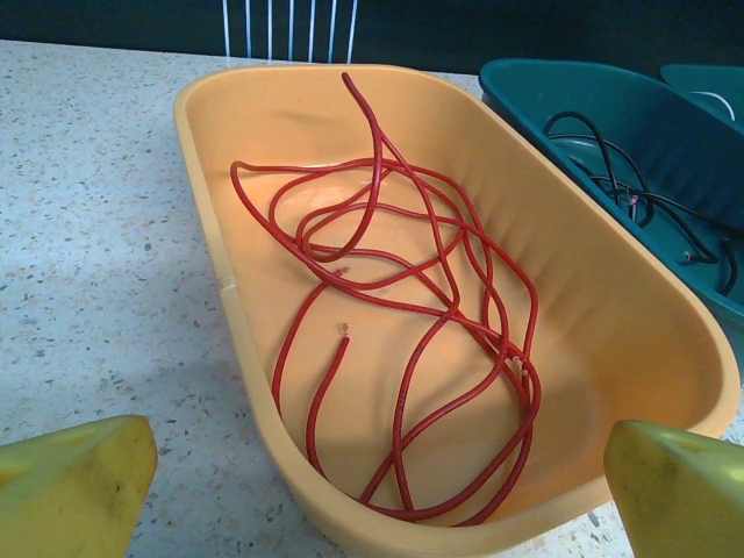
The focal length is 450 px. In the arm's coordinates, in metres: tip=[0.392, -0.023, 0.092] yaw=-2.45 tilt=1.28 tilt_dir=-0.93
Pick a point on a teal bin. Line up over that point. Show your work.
Teal bin: pixel (686, 150)
Where the gripper would land: (342, 540)
Error right in the image ≈ 0.224 m
Error up in the image ≈ 0.253 m
Image right, in the arm's axes = (cos(yaw), sin(yaw)) = (cos(-2.45), sin(-2.45)) = (-0.770, -0.638)
Image up, in the arm's axes = (-sin(yaw), cos(yaw)) = (0.638, -0.770)
Move = error right × image right + error up × image up = 0.224 × (-0.770, -0.638) + 0.253 × (0.638, -0.770) = (-0.011, -0.338) m
Goal = tip + move = (0.392, -0.023) + (-0.011, -0.338) = (0.381, -0.361) m
Length of the move = √((-0.011)² + (-0.338)²) = 0.338 m
Lined up before the move (within 0.02 m)? 0.338 ≥ 0.02, so no
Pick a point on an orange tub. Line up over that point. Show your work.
Orange tub: pixel (629, 348)
Where the gripper would land: (342, 540)
Error right in the image ≈ 0.112 m
Error up in the image ≈ 0.072 m
Image right, in the arm's axes = (cos(yaw), sin(yaw)) = (cos(-2.45), sin(-2.45)) = (-0.770, -0.638)
Image up, in the arm's axes = (-sin(yaw), cos(yaw)) = (0.638, -0.770)
Move = error right × image right + error up × image up = 0.112 × (-0.770, -0.638) + 0.072 × (0.638, -0.770) = (-0.040, -0.127) m
Goal = tip + move = (0.392, -0.023) + (-0.040, -0.127) = (0.352, -0.150) m
Length of the move = √((-0.040)² + (-0.127)²) = 0.133 m
Lined up before the move (within 0.02 m)? 0.133 ≥ 0.02, so no
